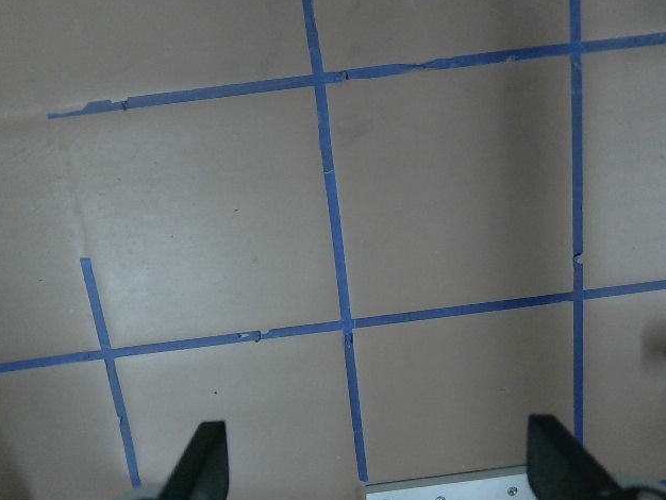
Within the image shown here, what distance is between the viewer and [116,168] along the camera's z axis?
1.538 feet

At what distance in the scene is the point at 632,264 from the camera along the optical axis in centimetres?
50.1

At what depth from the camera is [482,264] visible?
0.497 m

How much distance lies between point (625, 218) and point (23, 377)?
2.077 feet

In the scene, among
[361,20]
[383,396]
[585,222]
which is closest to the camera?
[361,20]

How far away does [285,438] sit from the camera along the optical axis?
53.5 cm

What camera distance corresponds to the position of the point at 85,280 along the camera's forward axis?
49.2 cm

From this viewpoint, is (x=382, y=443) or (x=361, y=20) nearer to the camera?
(x=361, y=20)

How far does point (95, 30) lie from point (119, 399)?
362 mm

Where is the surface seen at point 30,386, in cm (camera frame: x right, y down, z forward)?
(-31.5, 14.2, 51.5)

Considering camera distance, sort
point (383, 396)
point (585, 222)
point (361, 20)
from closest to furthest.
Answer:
point (361, 20)
point (585, 222)
point (383, 396)

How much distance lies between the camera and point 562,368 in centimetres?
52.4

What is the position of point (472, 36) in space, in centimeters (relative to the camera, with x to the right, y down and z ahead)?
(12.8, -19.5, 45.0)

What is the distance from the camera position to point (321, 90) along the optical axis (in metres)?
0.457

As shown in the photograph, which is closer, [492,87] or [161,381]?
[492,87]

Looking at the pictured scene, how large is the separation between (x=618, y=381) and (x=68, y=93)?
62.3 centimetres

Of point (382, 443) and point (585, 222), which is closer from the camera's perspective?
point (585, 222)

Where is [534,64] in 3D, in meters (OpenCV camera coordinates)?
(0.187, -0.172, 0.456)

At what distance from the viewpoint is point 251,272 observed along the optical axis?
1.620ft

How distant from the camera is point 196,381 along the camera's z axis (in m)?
0.518

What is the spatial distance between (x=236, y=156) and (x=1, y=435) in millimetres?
393

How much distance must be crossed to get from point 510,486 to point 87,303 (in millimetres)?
491

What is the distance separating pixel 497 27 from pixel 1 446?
25.92 inches
